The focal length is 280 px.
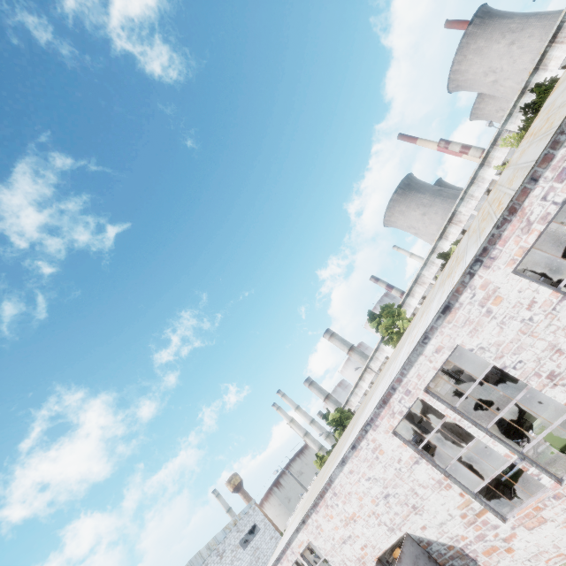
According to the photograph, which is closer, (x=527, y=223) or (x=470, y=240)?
(x=527, y=223)

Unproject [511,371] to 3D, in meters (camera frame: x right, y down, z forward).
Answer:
(5.09, 1.98, 6.30)

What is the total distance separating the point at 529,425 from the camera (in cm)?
1138

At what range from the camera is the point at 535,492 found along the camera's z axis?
759 cm

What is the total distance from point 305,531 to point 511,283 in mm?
13637

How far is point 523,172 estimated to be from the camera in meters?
5.61

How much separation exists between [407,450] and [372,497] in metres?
2.78

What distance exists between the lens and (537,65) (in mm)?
27641

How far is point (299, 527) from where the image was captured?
13.0 meters

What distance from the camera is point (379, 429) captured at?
8875mm

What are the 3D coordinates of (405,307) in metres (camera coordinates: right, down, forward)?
(17.98, 3.57, 41.53)

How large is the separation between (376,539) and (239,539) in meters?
34.5

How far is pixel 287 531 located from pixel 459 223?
35.7 meters

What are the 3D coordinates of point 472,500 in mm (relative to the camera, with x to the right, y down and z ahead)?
(5069, 5802, 7562)

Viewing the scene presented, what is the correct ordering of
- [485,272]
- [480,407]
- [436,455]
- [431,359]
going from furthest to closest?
1. [436,455]
2. [480,407]
3. [431,359]
4. [485,272]

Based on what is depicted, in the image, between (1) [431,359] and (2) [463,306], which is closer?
(2) [463,306]

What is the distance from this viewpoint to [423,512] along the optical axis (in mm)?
8617

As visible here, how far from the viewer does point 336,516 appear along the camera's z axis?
11156mm

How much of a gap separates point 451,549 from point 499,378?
29.8 ft

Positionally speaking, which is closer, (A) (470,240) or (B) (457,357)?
(A) (470,240)

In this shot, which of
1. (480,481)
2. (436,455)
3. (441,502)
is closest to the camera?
(441,502)

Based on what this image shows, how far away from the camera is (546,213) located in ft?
17.5

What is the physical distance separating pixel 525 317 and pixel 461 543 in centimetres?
707
